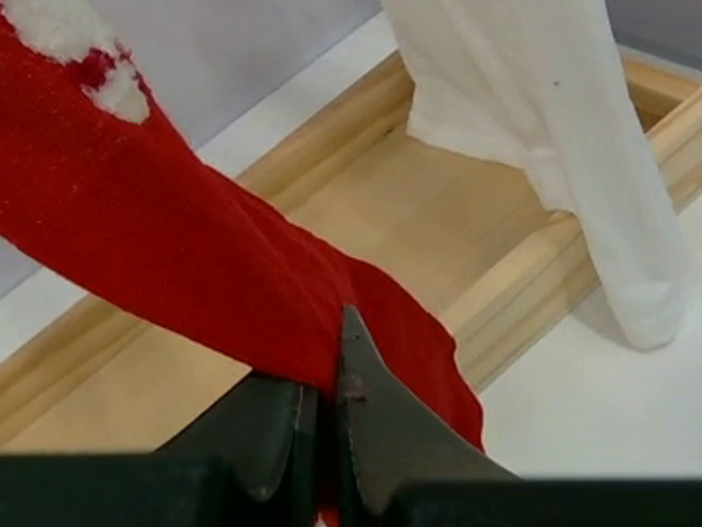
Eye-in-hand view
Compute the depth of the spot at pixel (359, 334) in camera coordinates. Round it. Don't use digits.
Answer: thirteen centimetres
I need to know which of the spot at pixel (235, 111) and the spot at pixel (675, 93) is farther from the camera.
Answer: the spot at pixel (235, 111)
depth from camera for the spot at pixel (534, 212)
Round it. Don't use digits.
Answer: forty-seven centimetres
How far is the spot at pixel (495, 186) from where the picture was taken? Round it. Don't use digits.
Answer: fifty centimetres
